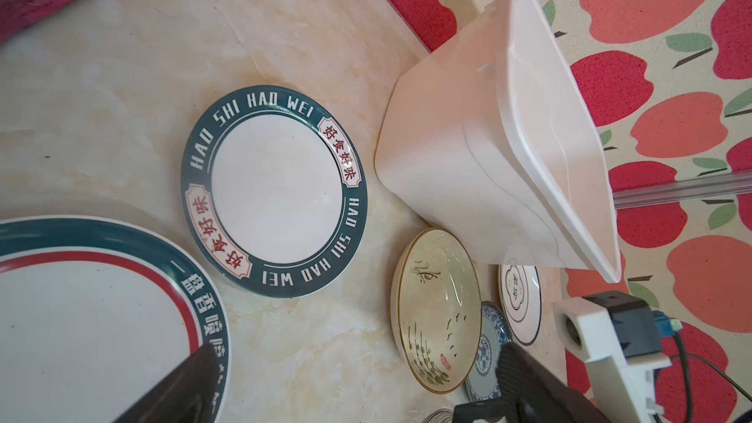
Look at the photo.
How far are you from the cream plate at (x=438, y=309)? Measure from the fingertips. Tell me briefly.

Estimated at 0.320 metres.

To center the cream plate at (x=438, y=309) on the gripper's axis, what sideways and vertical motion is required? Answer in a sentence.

The gripper should go 0.103 metres to the right and 0.216 metres down.

